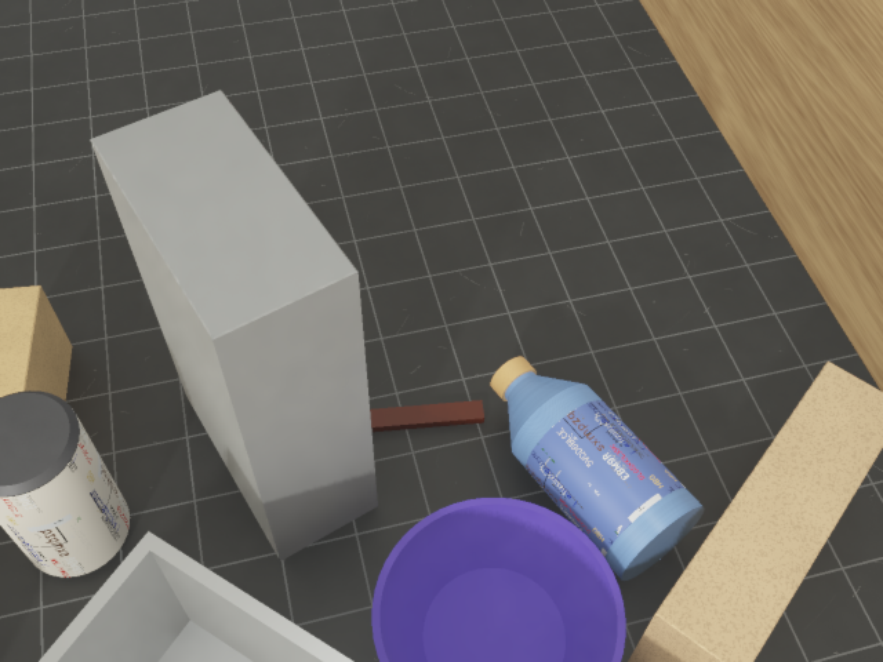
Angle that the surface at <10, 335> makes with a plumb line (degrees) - 90 deg
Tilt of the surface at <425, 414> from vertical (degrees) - 90 deg
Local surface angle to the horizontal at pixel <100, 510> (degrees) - 90 deg
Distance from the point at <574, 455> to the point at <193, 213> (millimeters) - 275 millimetres
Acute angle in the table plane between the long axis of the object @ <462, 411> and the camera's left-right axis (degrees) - 6 deg
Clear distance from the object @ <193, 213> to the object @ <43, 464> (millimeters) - 67 millimetres
